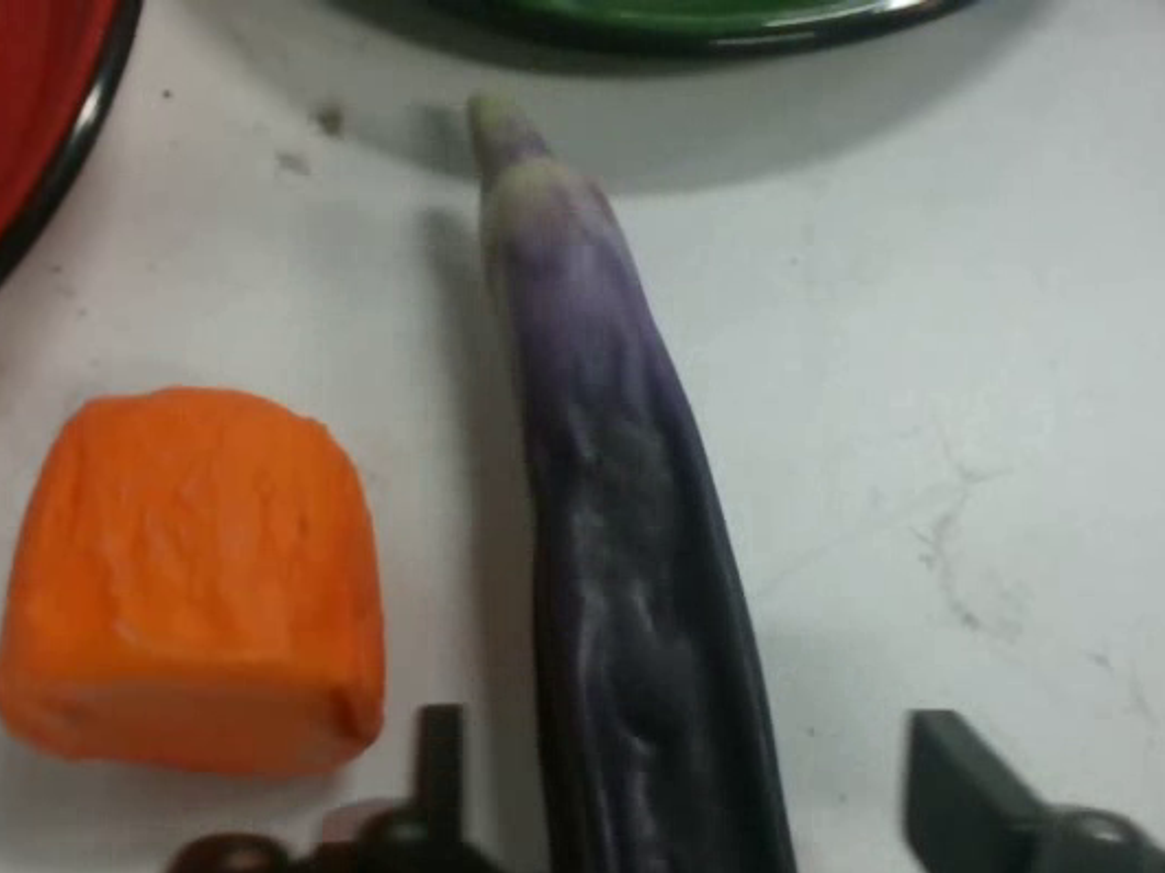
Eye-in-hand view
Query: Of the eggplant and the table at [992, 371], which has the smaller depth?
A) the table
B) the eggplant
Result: B) the eggplant
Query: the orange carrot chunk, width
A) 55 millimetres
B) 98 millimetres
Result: A) 55 millimetres
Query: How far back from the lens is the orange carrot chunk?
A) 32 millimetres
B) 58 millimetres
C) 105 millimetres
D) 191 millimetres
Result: D) 191 millimetres
